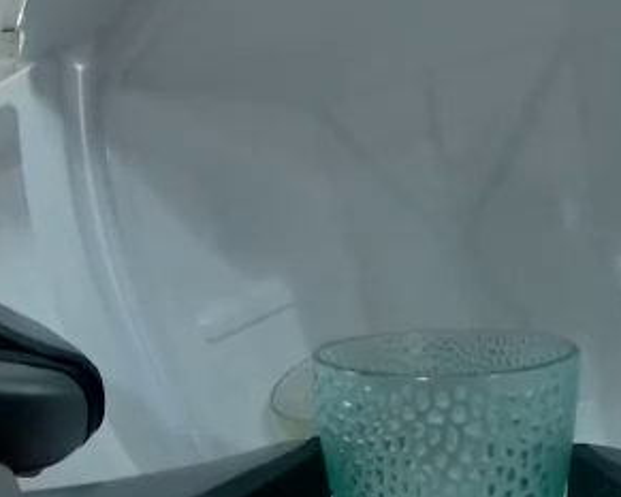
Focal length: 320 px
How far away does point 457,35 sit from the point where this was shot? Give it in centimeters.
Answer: 18.7 cm
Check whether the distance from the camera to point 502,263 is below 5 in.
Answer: no
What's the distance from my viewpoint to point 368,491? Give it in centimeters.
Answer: 5.9 cm
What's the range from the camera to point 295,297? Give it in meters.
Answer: 0.248 m
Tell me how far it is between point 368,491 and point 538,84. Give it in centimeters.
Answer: 22.9 cm
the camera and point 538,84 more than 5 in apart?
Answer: yes
